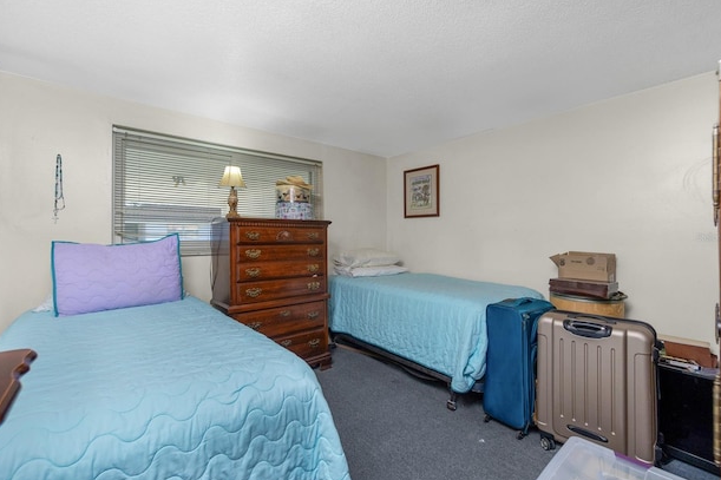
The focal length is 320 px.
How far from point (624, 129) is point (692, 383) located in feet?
5.66

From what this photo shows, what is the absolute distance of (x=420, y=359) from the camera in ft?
7.86

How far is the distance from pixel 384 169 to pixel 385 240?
0.95 metres

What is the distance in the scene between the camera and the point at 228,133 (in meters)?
2.91

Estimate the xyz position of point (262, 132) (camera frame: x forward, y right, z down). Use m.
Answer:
(3.13, -0.97, -1.07)

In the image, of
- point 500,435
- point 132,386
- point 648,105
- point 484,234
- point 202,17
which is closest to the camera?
point 132,386

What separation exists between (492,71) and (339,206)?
2.15m

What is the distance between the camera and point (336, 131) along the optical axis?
10.5 feet

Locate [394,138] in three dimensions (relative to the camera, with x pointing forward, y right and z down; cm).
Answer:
(341, 37, -110)

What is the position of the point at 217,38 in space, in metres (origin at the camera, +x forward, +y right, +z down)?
(1.67, -0.76, -1.07)

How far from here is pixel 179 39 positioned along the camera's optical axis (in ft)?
5.50

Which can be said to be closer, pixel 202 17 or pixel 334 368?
pixel 202 17

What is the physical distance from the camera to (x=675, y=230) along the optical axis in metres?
2.12

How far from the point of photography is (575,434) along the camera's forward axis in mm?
1693

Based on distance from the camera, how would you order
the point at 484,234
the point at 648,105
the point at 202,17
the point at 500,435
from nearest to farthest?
the point at 202,17, the point at 500,435, the point at 648,105, the point at 484,234

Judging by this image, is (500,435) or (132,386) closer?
(132,386)

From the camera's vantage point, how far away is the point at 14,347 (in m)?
1.24

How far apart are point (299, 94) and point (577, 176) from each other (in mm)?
2304

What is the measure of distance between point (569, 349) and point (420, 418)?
98 cm

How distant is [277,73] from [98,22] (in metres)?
0.90

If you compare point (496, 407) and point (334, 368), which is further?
point (334, 368)

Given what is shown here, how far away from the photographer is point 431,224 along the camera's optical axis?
12.1 feet

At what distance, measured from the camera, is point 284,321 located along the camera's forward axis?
2.57 m
